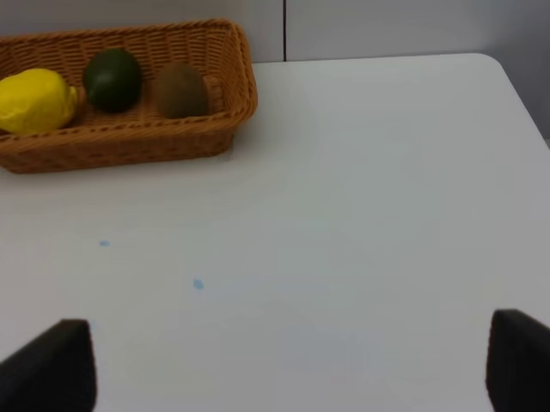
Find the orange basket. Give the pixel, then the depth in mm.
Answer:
[130,146], 515 mm

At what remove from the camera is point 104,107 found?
57.3cm

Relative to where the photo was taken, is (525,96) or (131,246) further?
(525,96)

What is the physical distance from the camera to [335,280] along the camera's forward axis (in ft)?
1.481

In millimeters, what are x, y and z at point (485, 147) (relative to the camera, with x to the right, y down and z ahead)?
(229, -68, 569)

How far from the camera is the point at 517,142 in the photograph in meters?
0.574

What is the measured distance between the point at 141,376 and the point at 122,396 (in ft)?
0.063

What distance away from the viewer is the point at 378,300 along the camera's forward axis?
437 millimetres

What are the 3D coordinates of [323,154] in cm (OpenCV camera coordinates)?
(5.3, -5.9, 56.2)

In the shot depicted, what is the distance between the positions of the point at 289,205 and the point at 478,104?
0.918ft

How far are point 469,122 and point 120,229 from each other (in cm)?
40.2

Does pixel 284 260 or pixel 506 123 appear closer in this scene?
pixel 284 260

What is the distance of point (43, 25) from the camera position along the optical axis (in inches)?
24.34

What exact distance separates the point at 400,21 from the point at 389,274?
354 mm

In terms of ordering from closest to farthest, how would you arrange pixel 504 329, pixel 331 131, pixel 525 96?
pixel 504 329
pixel 331 131
pixel 525 96

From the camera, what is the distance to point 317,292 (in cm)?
44.3

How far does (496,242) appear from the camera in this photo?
1.571ft

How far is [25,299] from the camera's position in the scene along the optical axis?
0.441 metres
